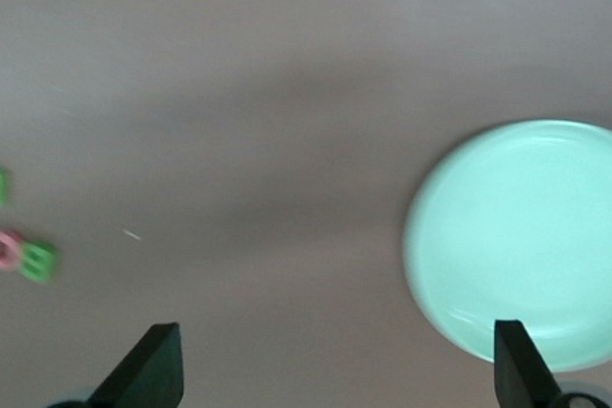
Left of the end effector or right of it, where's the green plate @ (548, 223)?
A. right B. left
A
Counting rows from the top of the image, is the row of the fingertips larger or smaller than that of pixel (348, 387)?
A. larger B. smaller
B
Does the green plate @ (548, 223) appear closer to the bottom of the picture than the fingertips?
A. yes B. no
B
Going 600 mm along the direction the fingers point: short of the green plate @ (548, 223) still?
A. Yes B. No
B
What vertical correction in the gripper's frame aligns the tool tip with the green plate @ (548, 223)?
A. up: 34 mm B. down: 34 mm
B
